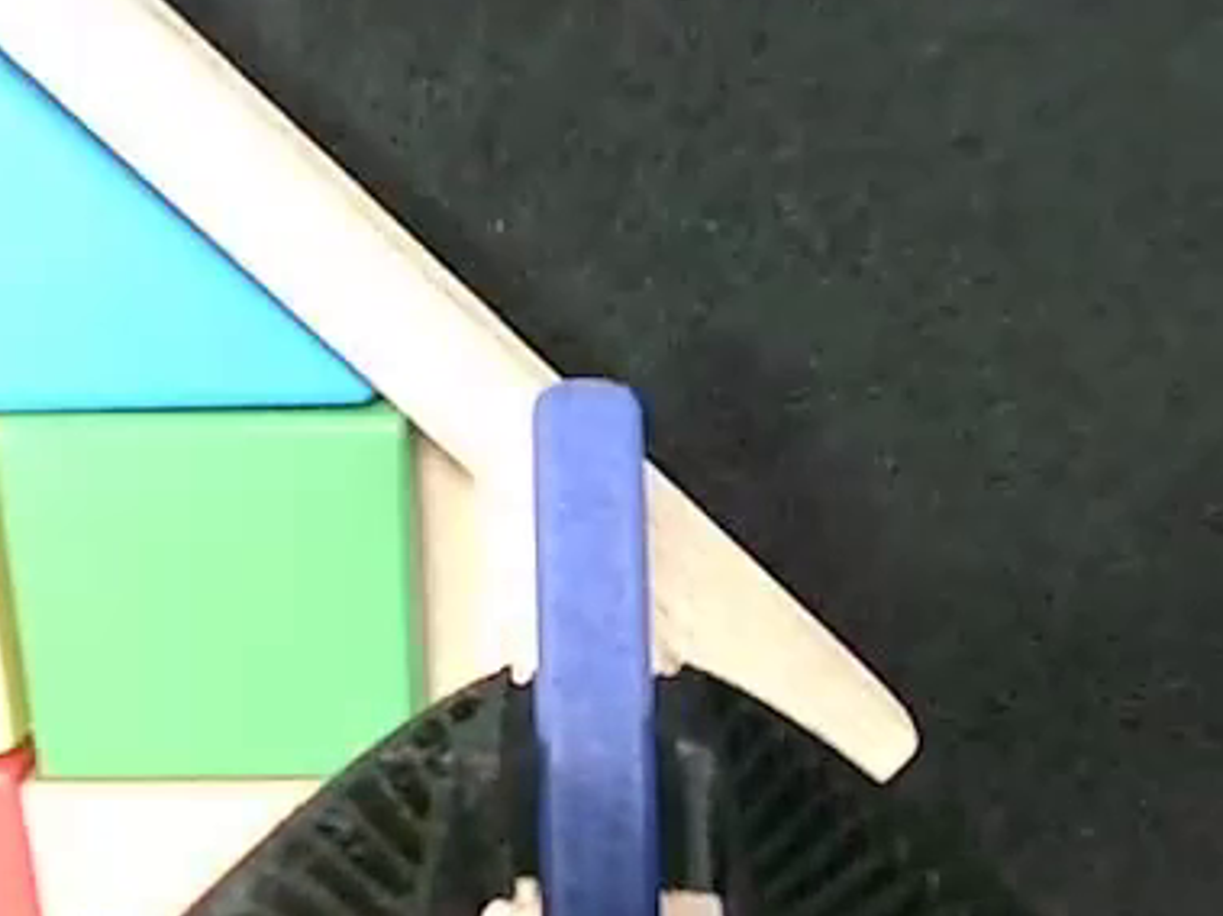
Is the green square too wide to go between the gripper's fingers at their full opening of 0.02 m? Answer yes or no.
Yes

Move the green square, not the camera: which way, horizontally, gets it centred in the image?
Right

